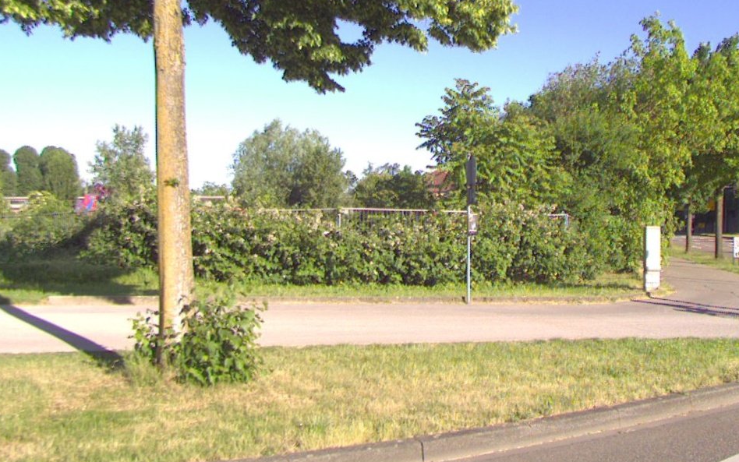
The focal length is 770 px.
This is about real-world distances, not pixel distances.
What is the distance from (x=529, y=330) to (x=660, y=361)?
2.71m

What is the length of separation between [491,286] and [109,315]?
29.4ft

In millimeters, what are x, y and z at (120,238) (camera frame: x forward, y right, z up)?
(20733, -6573, -202)

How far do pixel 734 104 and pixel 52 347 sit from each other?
24.4 meters

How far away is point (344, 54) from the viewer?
7.73 m

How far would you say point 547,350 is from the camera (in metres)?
9.55

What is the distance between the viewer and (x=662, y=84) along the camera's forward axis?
2618cm

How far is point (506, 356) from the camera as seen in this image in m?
9.12

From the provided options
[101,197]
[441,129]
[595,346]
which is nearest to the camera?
[595,346]

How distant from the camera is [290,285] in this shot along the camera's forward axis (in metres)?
16.5

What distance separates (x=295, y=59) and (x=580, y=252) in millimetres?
14979

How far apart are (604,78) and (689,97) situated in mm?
4686

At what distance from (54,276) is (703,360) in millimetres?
13011

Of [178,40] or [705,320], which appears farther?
[705,320]

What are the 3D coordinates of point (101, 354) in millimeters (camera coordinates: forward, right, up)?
(8804, -3002, -1327)

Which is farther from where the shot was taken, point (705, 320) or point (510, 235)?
point (510, 235)

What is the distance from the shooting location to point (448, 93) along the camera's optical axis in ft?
75.5

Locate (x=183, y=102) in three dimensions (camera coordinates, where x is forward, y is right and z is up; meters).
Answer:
(7.24, -1.72, 1.15)

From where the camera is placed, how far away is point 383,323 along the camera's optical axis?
1139 centimetres

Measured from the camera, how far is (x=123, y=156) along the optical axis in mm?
76733

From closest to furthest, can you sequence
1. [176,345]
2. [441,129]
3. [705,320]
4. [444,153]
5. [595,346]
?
[176,345]
[595,346]
[705,320]
[444,153]
[441,129]

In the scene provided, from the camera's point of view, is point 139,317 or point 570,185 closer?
point 139,317

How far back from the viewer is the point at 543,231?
801 inches
